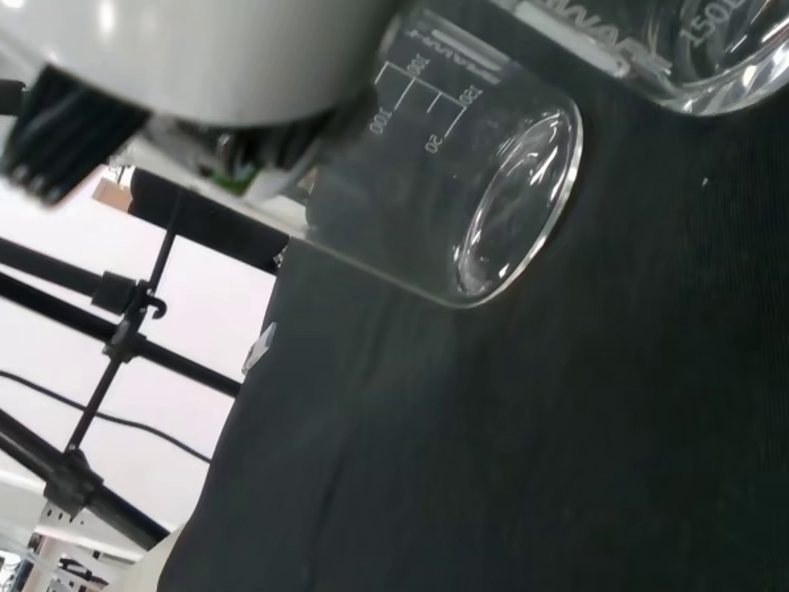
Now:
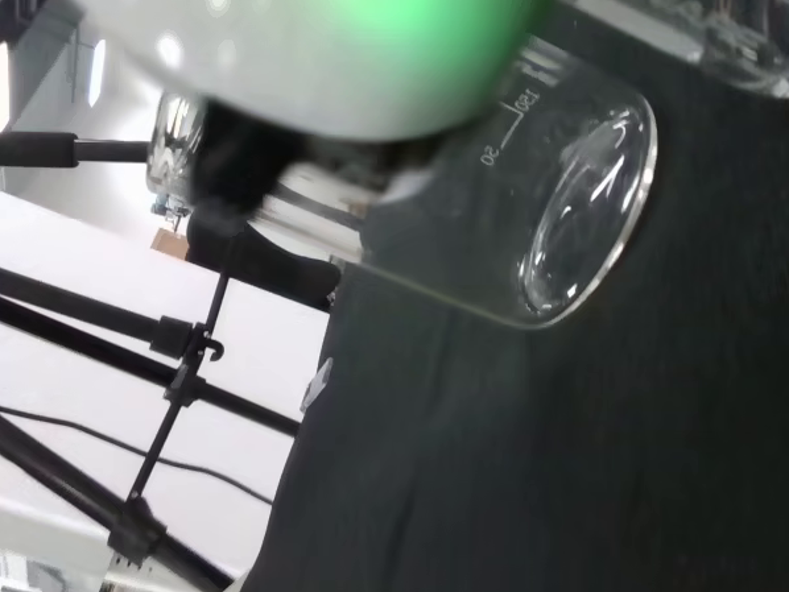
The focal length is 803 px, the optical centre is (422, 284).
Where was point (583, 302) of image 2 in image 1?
[508, 286]
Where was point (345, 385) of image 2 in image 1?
[287, 350]
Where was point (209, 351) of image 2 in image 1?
[151, 309]
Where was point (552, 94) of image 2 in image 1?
[493, 91]
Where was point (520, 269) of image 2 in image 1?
[455, 253]
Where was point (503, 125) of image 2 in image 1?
[448, 117]
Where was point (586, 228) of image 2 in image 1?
[517, 217]
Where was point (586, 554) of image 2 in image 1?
[492, 509]
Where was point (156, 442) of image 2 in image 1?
[95, 397]
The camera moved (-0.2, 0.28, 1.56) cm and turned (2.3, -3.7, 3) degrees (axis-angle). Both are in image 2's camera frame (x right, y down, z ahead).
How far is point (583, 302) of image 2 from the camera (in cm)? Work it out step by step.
In image 1: (508, 286)
Lens distortion: small
With the camera's turn undone = (508, 286) rotated by (-2.3, 3.7, -3) degrees = (562, 312)
Shift in x = 562 − 583 = -21 px
Pixels from centre = 562 − 422 = 140 px
Depth = (focal length × move right − pixels from centre × move ahead) ÷ shift = (803 × (-0.2) − 140 × 1.56) ÷ (-21) = (-160.6 − 218.4) ÷ (-21) = -379 ÷ (-21) = 18.0 cm
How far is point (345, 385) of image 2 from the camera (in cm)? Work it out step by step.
In image 1: (287, 350)
Lens distortion: small
With the camera's turn undone = (287, 350) rotated by (-2.3, 3.7, -3) degrees = (344, 387)
Shift in y = 387 − 385 = 2 px, too small to triangulate
Estimated depth ≈ 39.0 cm
